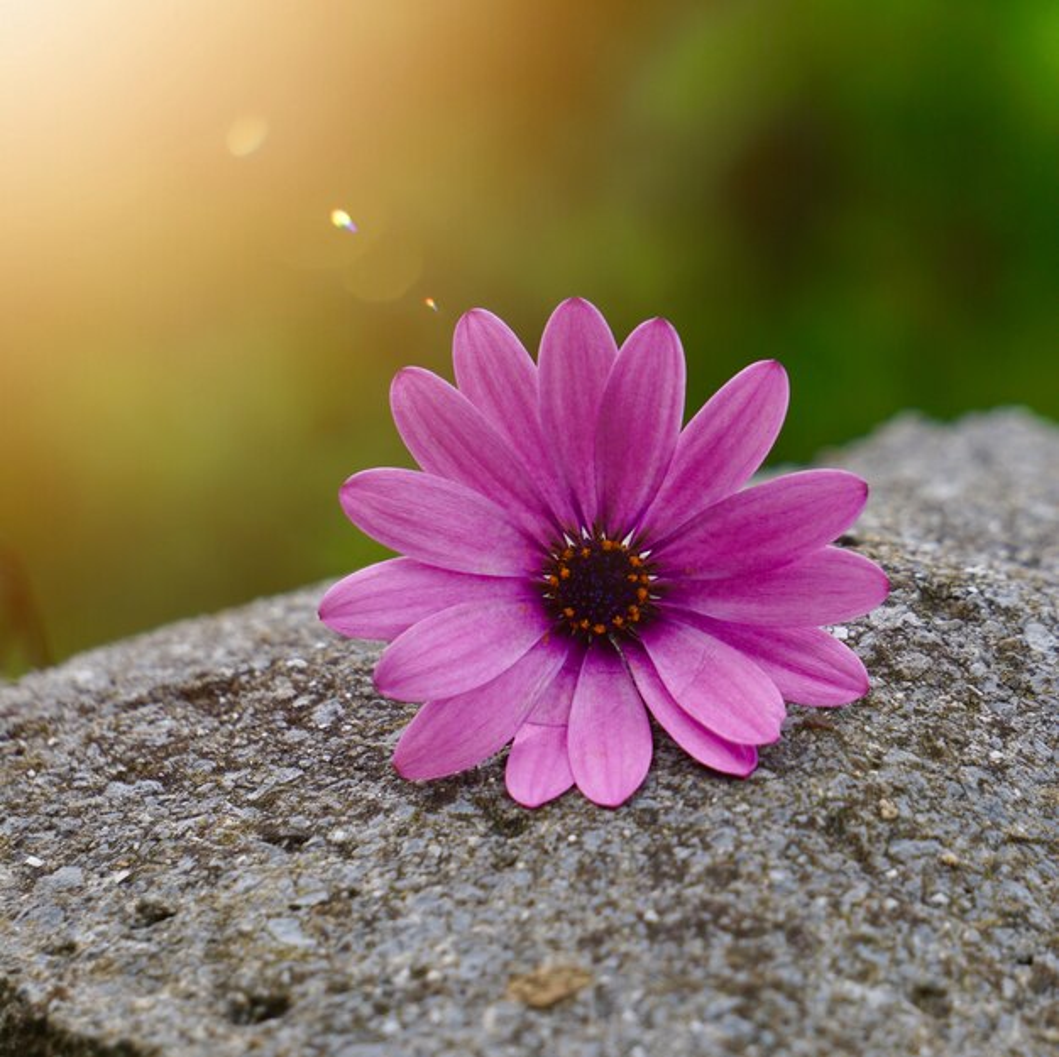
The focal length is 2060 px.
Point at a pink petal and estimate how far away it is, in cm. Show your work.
Position in the image: (576, 394)
Edges: (574, 298), (576, 526)
Span in the image = √((576 - 574)² + (526 - 298)²) = 228 px
Physical span ≈ 2.5 cm
Depth = focal length × physical span / span in the image = 2060 × 2.5 / 228 = 22.6 cm
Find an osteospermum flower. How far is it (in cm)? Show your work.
Position in the image: (599, 564)
Edges: (345, 508), (868, 609)
Span in the image = √((868 - 345)² + (609 - 508)²) = 533 px
Physical span ≈ 5.7 cm
Depth = focal length × physical span / span in the image = 2060 × 5.7 / 533 = 22.0 cm
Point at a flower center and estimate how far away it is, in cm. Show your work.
Position in the image: (598, 586)
Edges: (543, 572), (653, 601)
Span in the image = √((653 - 543)² + (601 - 572)²) = 114 px
Physical span ≈ 1.2 cm
Depth = focal length × physical span / span in the image = 2060 × 1.2 / 114 = 21.7 cm
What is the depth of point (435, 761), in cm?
21.5
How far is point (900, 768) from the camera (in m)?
0.21
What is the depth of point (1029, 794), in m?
0.22
